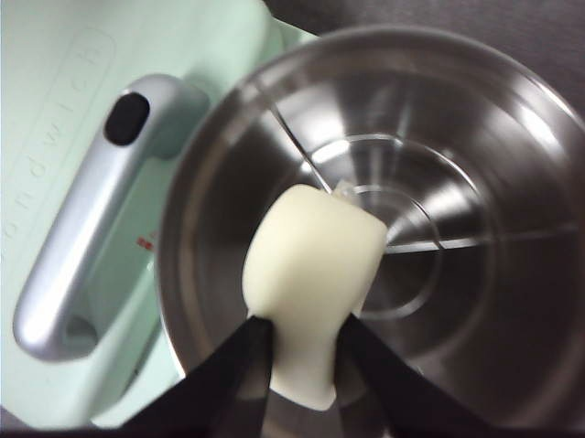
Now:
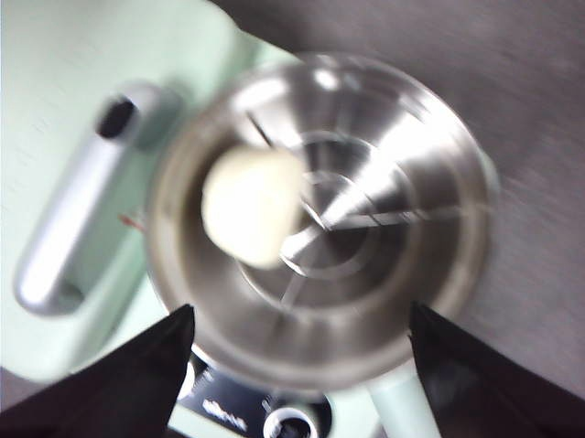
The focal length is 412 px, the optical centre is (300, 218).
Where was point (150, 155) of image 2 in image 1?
[173, 167]
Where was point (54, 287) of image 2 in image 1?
[54, 324]
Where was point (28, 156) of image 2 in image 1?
[41, 169]
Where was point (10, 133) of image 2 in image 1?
[22, 143]
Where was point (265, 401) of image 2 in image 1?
out of view
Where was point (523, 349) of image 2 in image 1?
out of view
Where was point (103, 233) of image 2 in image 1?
[118, 258]
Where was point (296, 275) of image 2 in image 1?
hidden
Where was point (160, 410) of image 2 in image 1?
on the gripper
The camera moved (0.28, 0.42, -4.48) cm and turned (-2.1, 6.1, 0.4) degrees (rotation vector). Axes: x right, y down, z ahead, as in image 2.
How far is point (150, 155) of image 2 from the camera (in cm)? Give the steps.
Same point in image 1: (173, 167)
Lens distortion: small
With the camera's turn undone = (173, 167) rotated by (2.1, -6.1, -0.4) degrees = (122, 150)
Shift in x = 122 - 150 = -28 px
Pixels from centre = 122 - 300 = -178 px
Depth = (focal length * move right - pixels from centre * move ahead) / shift = (412 * 0.28 - (-178) * (-4.48)) / (-28) = (115.36 - 797.44) / (-28) = -682.08 / (-28) = 24.4 cm
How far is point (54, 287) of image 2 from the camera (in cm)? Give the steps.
Same point in image 1: (54, 324)
Lens distortion: small
With the camera's turn undone = (54, 324) rotated by (2.1, -6.1, -0.4) degrees = (-6, 317)
Shift in x = -6 - 54 = -60 px
Pixels from centre = -6 - 300 = -306 px
Depth = (focal length * move right - pixels from centre * move ahead) / shift = (412 * 0.28 - (-306) * (-4.48)) / (-60) = (115.36 - 1370.88) / (-60) = -1255.52 / (-60) = 20.9 cm
